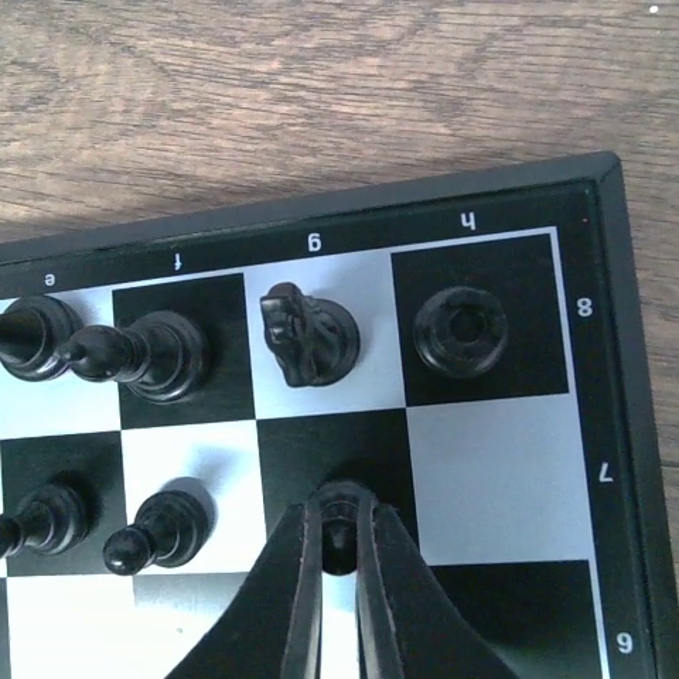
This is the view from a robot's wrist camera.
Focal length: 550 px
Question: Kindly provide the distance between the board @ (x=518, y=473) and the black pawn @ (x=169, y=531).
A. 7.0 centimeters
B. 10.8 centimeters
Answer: A

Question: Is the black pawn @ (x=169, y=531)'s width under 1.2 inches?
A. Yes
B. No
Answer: A

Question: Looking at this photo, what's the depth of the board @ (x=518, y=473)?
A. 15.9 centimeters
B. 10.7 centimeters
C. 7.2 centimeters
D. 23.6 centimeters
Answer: B

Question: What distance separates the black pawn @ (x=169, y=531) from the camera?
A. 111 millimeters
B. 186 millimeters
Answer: A

